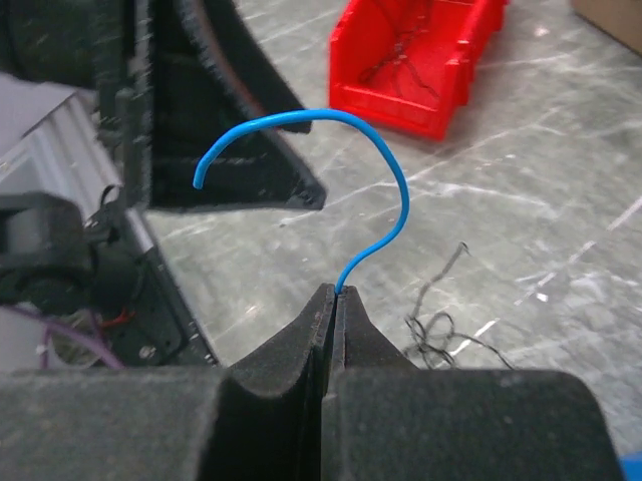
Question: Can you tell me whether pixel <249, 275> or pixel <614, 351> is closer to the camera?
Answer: pixel <614, 351>

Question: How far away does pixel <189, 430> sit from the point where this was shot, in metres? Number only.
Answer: 0.031

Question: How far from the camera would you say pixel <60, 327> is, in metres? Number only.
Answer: 0.463

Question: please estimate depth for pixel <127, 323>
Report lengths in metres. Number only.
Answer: 0.450

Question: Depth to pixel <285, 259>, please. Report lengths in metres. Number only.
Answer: 0.422

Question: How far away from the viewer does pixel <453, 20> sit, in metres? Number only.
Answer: 0.435

